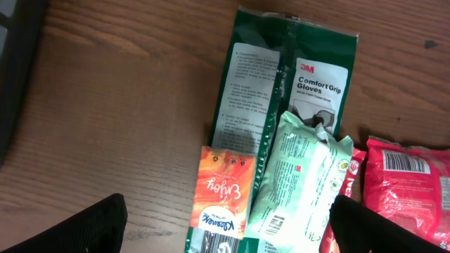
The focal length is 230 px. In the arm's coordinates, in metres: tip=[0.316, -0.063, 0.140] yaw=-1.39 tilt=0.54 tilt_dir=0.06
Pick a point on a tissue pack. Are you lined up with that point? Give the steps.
Tissue pack: at (224, 190)
Spot straight below the gripper: (217, 174)
Gap right in the image ≈ 0.007 m
Gap up in the image ≈ -0.014 m
Image right, in the arm's axes = (cos(yaw), sin(yaw)) = (cos(-1.39), sin(-1.39)) = (0.180, -0.984)
Image up, in the arm's axes = (-sin(yaw), cos(yaw)) = (0.984, 0.180)
Move = gap right * image right + gap up * image up = 0.007 * (0.180, -0.984) + (-0.014) * (0.984, 0.180) = (-0.013, -0.009) m
Target = tip + move = (0.316, -0.063) + (-0.013, -0.009) = (0.303, -0.072) m
Length of the move = sqrt((-0.013)^2 + (-0.009)^2) = 0.016 m
Lined up (within 0.02 m)? 0.016 < 0.02, so yes
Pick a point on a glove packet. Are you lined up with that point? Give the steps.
Glove packet: at (288, 77)
Spot straight below the gripper: (217, 174)
Gap right in the image ≈ 0.075 m
Gap up in the image ≈ 0.097 m
Image right, in the arm's axes = (cos(yaw), sin(yaw)) = (cos(-1.39), sin(-1.39)) = (0.180, -0.984)
Image up, in the arm's axes = (-sin(yaw), cos(yaw)) = (0.984, 0.180)
Move = gap right * image right + gap up * image up = 0.075 * (0.180, -0.984) + 0.097 * (0.984, 0.180) = (0.109, -0.056) m
Target = tip + move = (0.316, -0.063) + (0.109, -0.056) = (0.425, -0.119) m
Length of the move = sqrt(0.109^2 + (-0.056)^2) = 0.123 m
Lined up (within 0.02 m)? 0.123 >= 0.02, so no
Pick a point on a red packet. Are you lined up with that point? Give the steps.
Red packet: at (407, 183)
Spot straight below the gripper: (217, 174)
Gap right in the image ≈ 0.181 m
Gap up in the image ≈ -0.010 m
Image right, in the arm's axes = (cos(yaw), sin(yaw)) = (cos(-1.39), sin(-1.39)) = (0.180, -0.984)
Image up, in the arm's axes = (-sin(yaw), cos(yaw)) = (0.984, 0.180)
Move = gap right * image right + gap up * image up = 0.181 * (0.180, -0.984) + (-0.010) * (0.984, 0.180) = (0.023, -0.180) m
Target = tip + move = (0.316, -0.063) + (0.023, -0.180) = (0.339, -0.243) m
Length of the move = sqrt(0.023^2 + (-0.180)^2) = 0.181 m
Lined up (within 0.02 m)? 0.181 >= 0.02, so no
